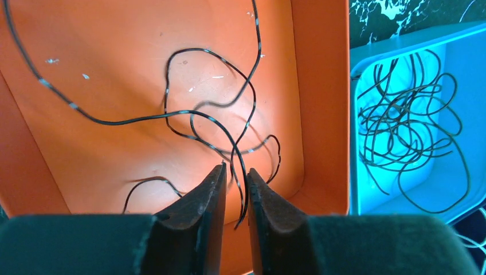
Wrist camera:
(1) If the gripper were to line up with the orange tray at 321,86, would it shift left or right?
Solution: right
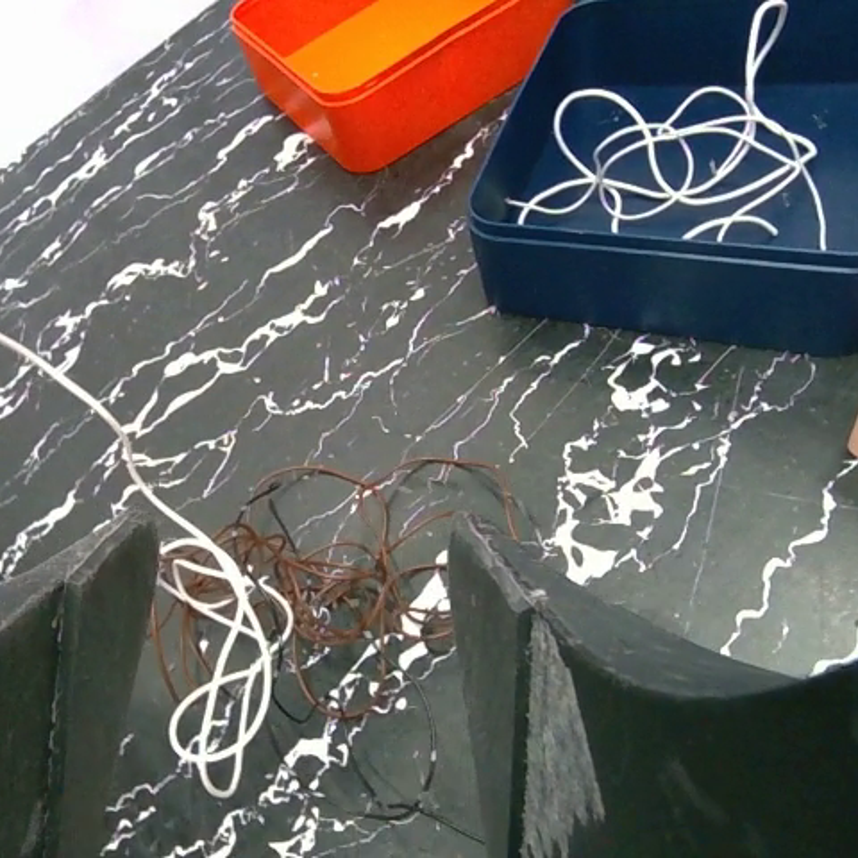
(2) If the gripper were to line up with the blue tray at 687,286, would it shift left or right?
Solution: right
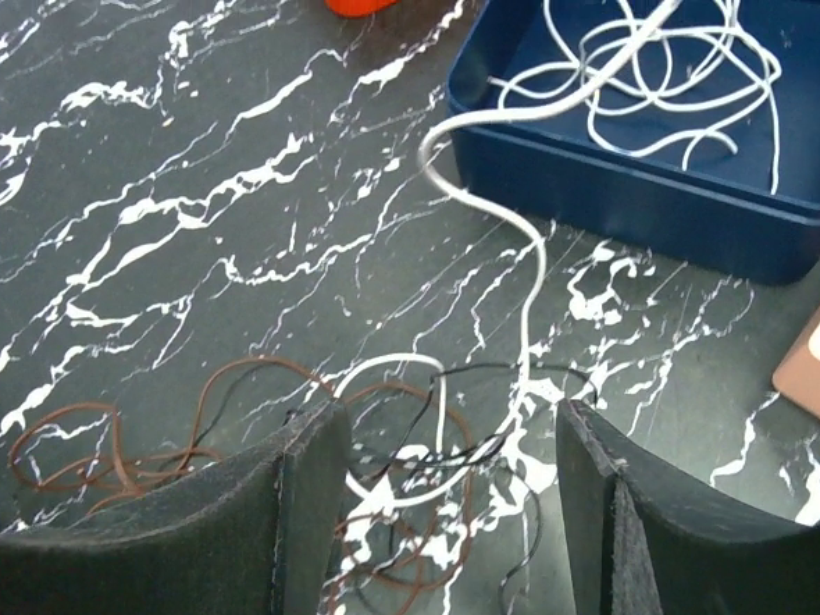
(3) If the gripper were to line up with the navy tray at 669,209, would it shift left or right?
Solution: right
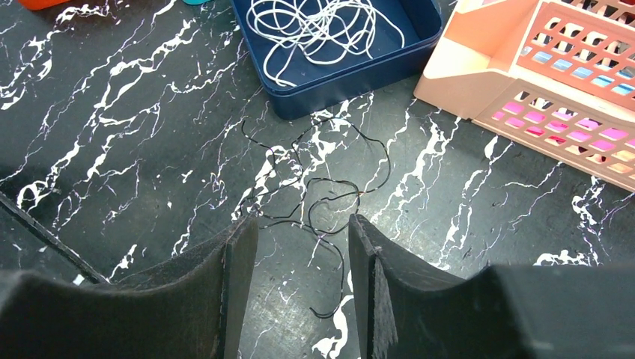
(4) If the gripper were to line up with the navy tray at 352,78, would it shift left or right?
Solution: right
